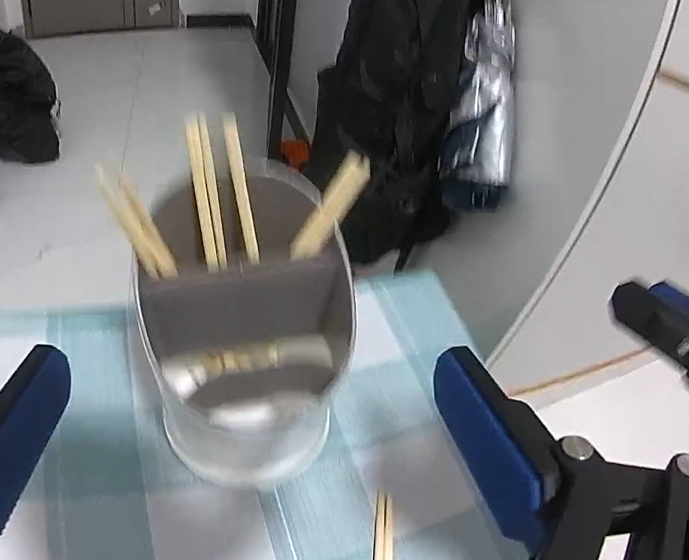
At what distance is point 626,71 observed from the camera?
0.318m

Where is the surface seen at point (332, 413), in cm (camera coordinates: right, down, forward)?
(-0.7, 10.2, 34.2)

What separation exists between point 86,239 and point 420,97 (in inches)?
33.02

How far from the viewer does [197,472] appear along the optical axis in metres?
0.281

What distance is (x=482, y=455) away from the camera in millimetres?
93

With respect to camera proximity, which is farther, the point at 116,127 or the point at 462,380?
the point at 116,127

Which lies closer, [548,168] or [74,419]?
[74,419]

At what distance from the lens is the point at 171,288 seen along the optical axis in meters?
0.217

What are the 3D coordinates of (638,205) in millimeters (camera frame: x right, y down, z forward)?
(330, -68, 431)

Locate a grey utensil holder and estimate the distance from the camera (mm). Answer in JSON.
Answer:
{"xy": [251, 376], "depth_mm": 228}

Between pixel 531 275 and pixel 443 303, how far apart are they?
125 mm

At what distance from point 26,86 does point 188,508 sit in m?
1.183

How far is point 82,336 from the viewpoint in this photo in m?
0.334

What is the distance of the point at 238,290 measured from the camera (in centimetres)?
23.4

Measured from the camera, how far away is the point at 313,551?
0.875 feet

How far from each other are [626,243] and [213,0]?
229.1cm

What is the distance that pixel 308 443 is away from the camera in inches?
11.36

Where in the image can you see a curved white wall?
(663, 136)
